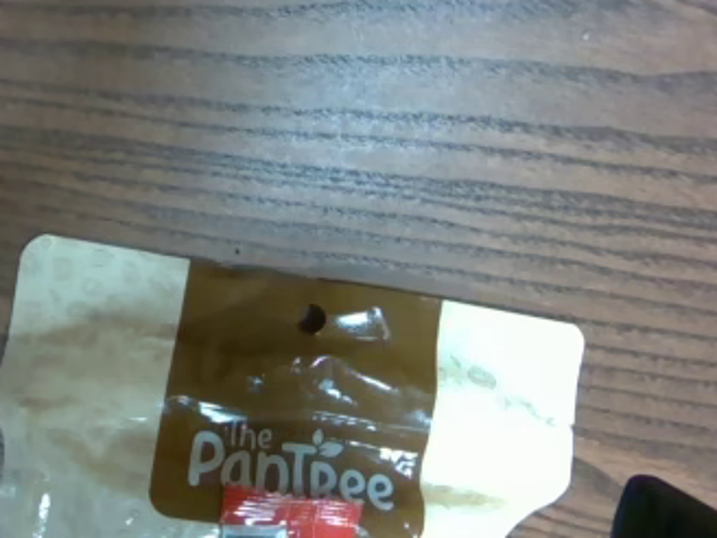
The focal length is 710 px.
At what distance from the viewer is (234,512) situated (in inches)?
6.72

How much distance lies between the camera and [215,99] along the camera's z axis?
17.9 centimetres

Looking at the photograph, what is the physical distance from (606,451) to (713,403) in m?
0.035

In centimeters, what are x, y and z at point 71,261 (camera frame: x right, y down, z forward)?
(-7.5, -0.2, 17.7)

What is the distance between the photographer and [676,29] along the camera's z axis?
20.4 cm

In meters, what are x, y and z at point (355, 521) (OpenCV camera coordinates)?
(-0.001, 0.062, 0.179)

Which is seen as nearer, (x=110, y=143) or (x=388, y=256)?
(x=110, y=143)

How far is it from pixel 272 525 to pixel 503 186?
10.8 cm

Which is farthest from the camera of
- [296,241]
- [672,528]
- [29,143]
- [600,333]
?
[600,333]

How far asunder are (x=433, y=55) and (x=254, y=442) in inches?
4.31

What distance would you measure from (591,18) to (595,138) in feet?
0.103

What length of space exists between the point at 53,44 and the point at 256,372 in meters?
0.098

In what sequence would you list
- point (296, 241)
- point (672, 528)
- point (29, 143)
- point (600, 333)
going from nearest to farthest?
point (672, 528), point (29, 143), point (296, 241), point (600, 333)

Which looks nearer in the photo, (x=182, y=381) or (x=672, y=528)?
(x=672, y=528)

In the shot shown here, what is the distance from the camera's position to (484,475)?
19.8cm

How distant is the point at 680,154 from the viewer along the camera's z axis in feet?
0.696

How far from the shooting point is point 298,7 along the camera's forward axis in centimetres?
17.9

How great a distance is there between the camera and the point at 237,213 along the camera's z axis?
18.6 centimetres

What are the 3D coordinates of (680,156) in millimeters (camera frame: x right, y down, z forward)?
(87, -31, 212)

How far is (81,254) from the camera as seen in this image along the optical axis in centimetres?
17.8

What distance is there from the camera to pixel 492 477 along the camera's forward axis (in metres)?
0.199

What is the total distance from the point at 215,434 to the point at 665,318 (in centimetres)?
13.4

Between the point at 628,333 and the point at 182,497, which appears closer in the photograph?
the point at 182,497
